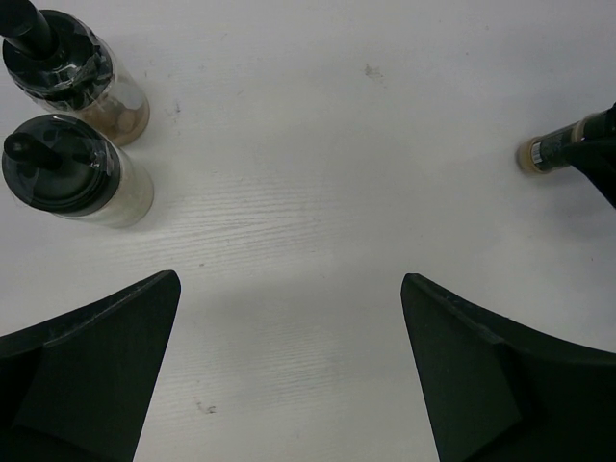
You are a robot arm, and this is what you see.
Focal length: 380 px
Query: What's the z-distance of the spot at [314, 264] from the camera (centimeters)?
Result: It's about 35.4 cm away.
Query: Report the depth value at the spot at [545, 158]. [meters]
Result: About 0.338 m.
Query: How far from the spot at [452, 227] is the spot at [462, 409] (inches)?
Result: Straight line: 12.0 in.
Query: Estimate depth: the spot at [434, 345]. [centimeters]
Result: Around 11.3 cm.
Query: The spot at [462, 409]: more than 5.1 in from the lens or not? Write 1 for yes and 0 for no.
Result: 0
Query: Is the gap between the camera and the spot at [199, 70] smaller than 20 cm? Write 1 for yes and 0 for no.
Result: 0
